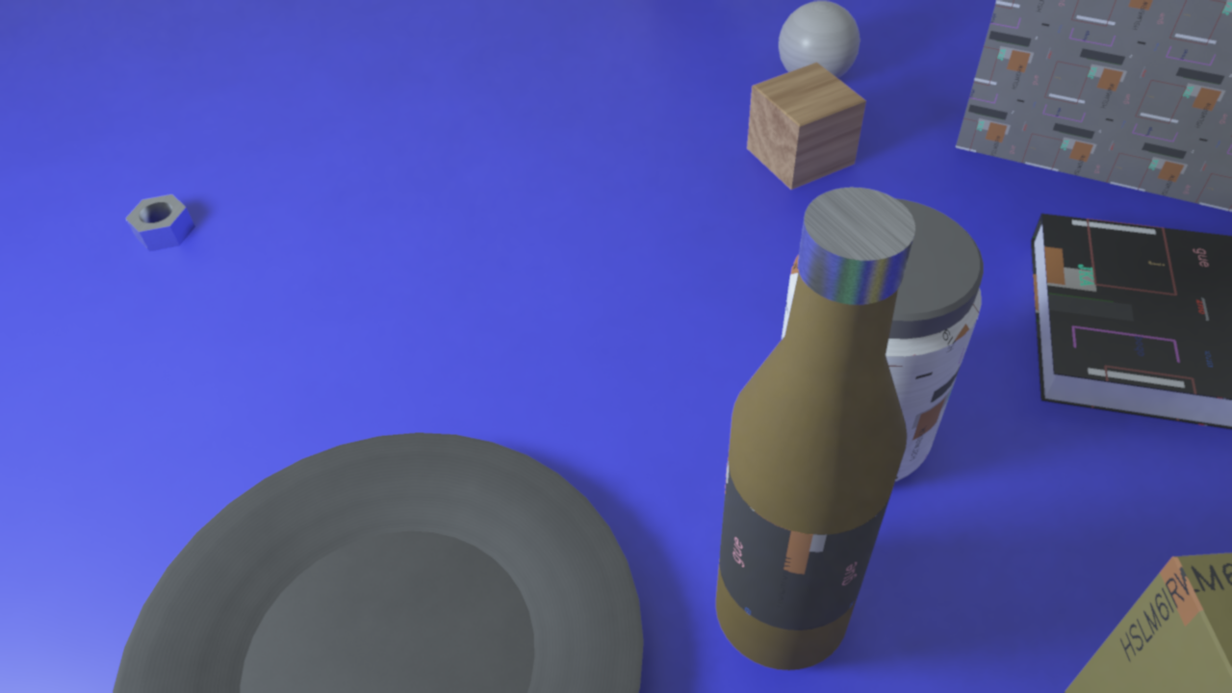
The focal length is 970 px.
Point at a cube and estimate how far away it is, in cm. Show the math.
Location: (805, 124)
Endpoints: (747, 147), (865, 100)
Apparent span = sqrt((865 - 747)^2 + (147 - 100)^2) = 127 px
Real span: about 8.4 cm
Depth = focal length * real span / apparent span = 970 * 8.4 / 127 = 64.2 cm
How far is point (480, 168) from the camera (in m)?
0.66
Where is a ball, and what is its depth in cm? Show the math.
Location: (819, 38)
Endpoints: (780, 32), (859, 43)
Apparent span = sqrt((859 - 780)^2 + (43 - 32)^2) = 80 px
Real span: about 5.4 cm
Depth = focal length * real span / apparent span = 970 * 5.4 / 80 = 65.5 cm
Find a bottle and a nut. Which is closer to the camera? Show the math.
Bottle: at (816, 440), depth: about 30.6 cm
Nut: at (161, 222), depth: about 60.6 cm
Comparison: 30.6 < 60.6
Answer: bottle
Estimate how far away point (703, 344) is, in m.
0.55
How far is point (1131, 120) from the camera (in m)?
0.59
